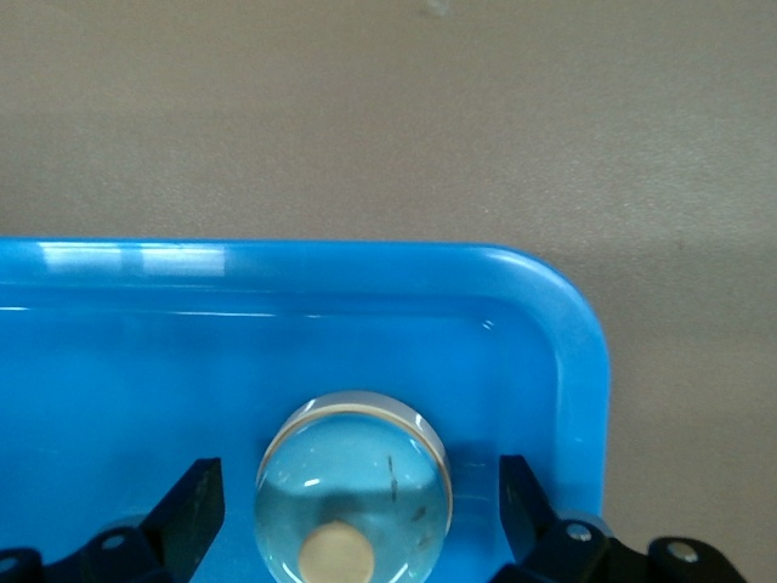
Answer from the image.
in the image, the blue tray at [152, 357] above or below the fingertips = Above.
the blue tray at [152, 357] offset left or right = 0.07 m left.
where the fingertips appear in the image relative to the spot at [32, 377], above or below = Below.
